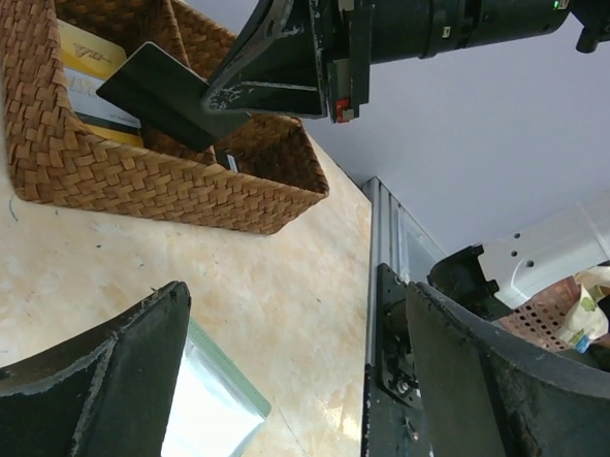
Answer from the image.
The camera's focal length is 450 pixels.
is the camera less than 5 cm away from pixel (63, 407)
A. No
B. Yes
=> A
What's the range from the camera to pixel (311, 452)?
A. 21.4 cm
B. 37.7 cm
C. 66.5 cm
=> B
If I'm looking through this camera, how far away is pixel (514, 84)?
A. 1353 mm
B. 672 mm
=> B
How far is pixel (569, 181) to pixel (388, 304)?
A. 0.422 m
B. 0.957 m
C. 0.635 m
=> A
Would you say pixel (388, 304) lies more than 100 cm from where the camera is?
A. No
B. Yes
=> A
